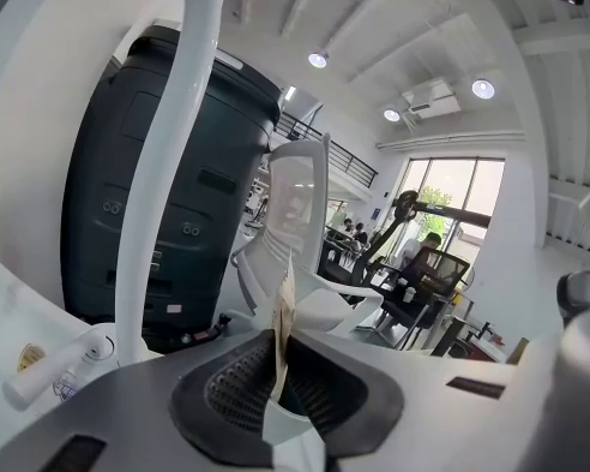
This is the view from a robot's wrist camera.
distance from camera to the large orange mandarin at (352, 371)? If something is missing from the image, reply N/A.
N/A
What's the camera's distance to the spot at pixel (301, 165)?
Close to 467 mm.
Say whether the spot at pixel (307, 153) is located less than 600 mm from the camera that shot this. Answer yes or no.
Yes.
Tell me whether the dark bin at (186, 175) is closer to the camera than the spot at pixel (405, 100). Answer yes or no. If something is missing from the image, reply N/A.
Yes.
